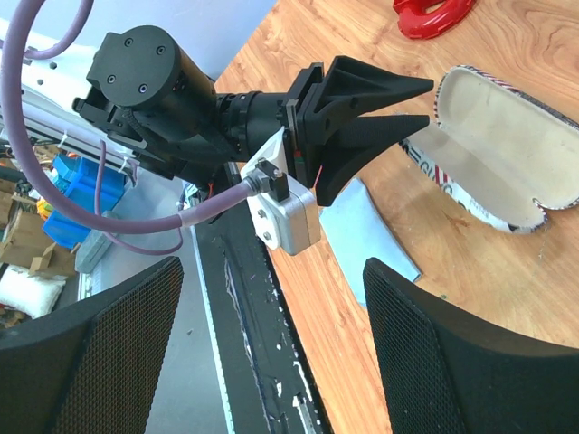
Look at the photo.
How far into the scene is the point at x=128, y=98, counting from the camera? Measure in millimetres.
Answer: ~240 millimetres
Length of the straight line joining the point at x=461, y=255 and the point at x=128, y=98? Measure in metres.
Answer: ~0.28 metres
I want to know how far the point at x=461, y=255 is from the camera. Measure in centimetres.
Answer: ~33 centimetres
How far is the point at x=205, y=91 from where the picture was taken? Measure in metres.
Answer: ~0.27 metres
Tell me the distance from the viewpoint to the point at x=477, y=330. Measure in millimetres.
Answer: ~80 millimetres
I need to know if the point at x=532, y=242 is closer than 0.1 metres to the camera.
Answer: No
